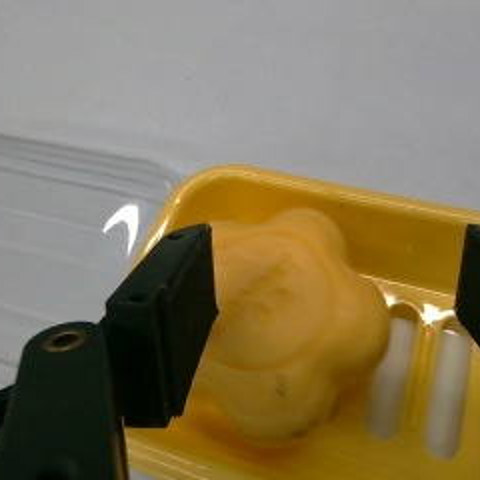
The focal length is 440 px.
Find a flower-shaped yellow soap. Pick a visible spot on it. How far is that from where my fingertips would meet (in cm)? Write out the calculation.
Where the fingertips would meet: pixel (333, 265), depth: about 11.2 cm
Flower-shaped yellow soap: pixel (297, 323), depth: about 10.6 cm
Forward = object depth - fingertip depth = 10.6 - 11.2 = -0.6 cm
Right of the fingertips: about -0.9 cm
Down from the fingertips: about 1.4 cm
Total distance = sqrt(forward^2 + right^2 + down^2) = sqrt((-0.6)^2 + (-0.9)^2 + 1.4^2) = 1.8 cm
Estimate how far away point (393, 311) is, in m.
0.145
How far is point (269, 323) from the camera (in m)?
0.106
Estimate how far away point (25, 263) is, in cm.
17.7
